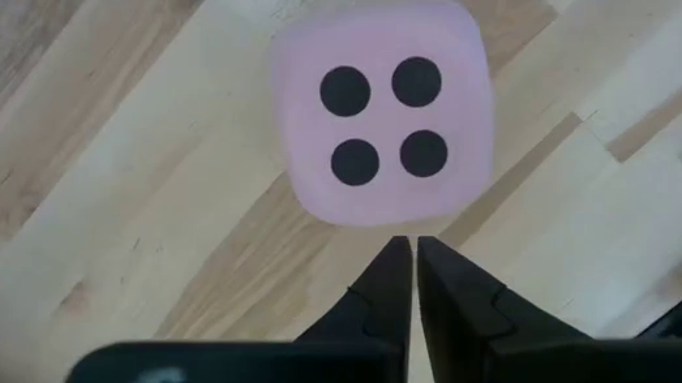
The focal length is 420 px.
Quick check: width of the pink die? 7.6 cm.
